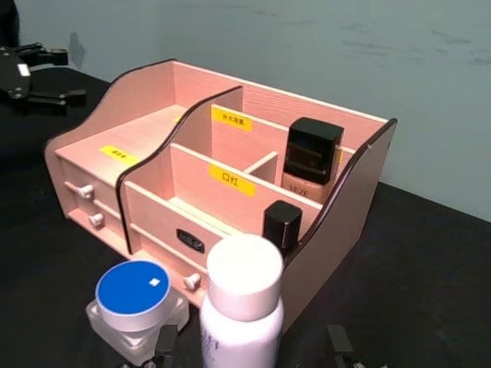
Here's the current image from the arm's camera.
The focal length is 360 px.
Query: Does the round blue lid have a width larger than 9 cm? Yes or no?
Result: No
